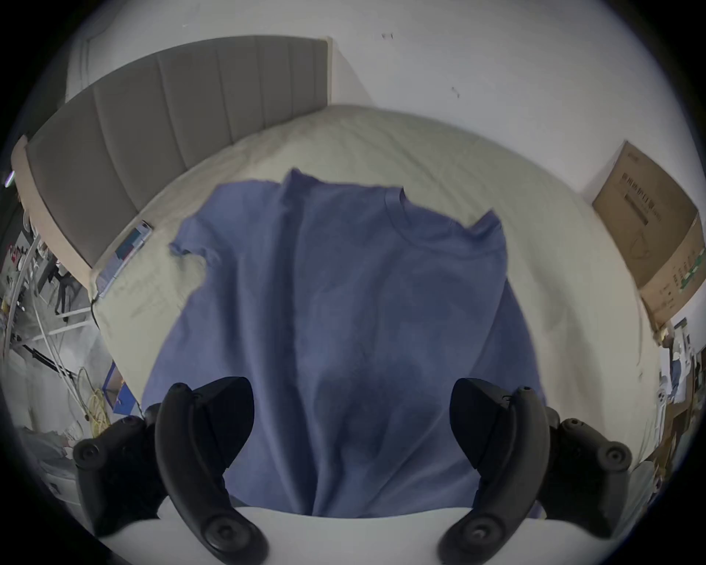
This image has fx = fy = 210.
Kindly provide the distance between point (260, 140) and point (455, 272). I need it in inches. A rough figure will do. Spell it out. Answer: twenty-two inches
Kindly provide the distance between point (392, 373) and point (362, 115). I need it in inches. A rough figure will do. Spell it out. Answer: thirty-three inches
Kindly provide the distance between point (485, 376) and point (261, 212). I need it in inches. A rough figure will do. Spell it out. Answer: twelve inches
Please compare point (455, 272) and point (260, 140) and say which is nearer to the camera. Answer: point (455, 272)
How far from the camera would you say point (363, 281) is? I need it in inches. A rough figure will do. Spell it out. Answer: eight inches
Compute the depth of point (392, 373) in camera coordinates. I need it in inches. A rough figure will do. Spell it out. Answer: six inches
camera to point (485, 376) distance pls
I need it in inches. A rough figure will do. Spell it out. Answer: six inches
How far does the camera sit from point (261, 212)? I need it in inches. A rough figure will do. Spell it out. Answer: nine inches
